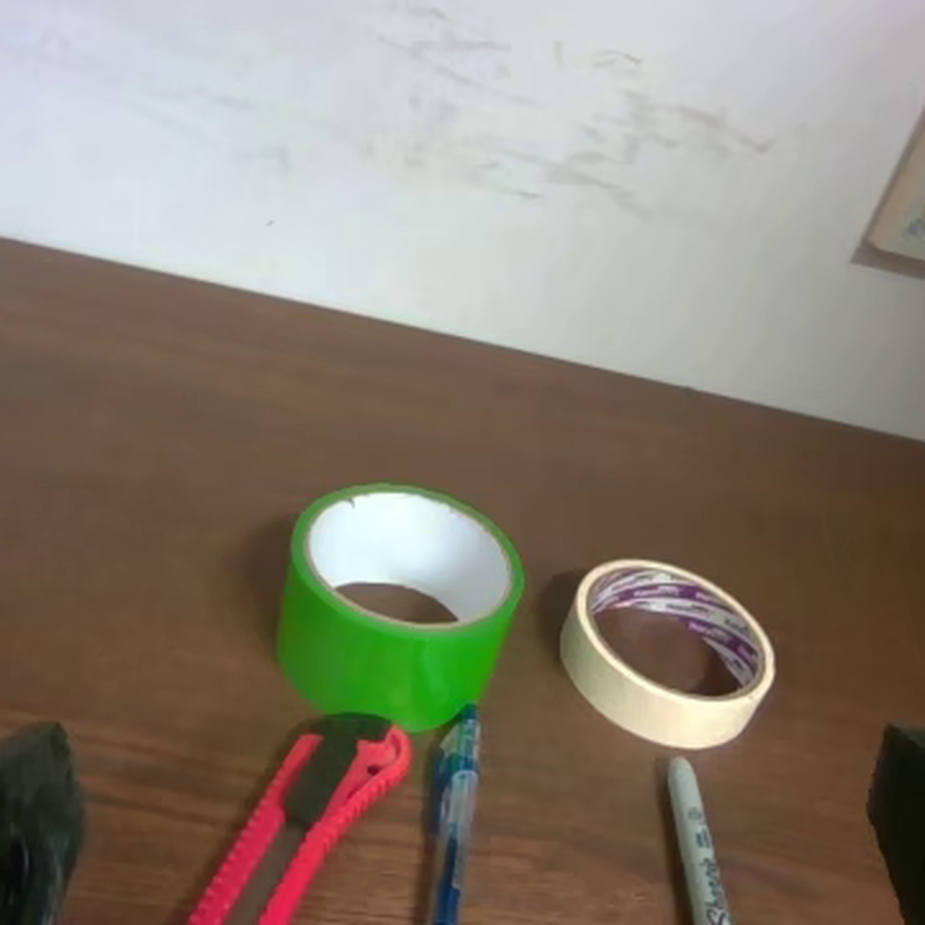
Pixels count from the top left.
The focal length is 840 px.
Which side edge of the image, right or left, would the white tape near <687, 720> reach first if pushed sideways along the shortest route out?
Right.
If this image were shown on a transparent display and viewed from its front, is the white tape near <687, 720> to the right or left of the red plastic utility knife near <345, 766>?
Right.
